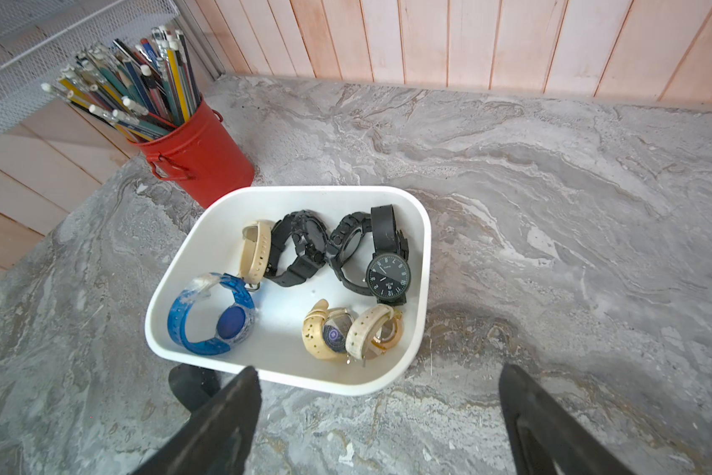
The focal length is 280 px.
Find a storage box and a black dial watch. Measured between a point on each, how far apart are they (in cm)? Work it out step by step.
Storage box: at (302, 189), depth ≈ 30.9 cm
Black dial watch: at (387, 279), depth ≈ 25.8 cm
Gap in the image plane ≈ 12.2 cm
Depth gap = 30.9 - 25.8 = 5.1 cm
Distance = sqrt(gap in the image plane^2 + depth gap^2) = sqrt(12.2^2 + 5.1^2) = 13.2 cm
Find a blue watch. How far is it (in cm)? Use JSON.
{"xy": [214, 317], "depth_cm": 28.7}
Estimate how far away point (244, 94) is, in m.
0.585
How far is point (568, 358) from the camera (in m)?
0.227
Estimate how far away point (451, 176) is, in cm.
35.4
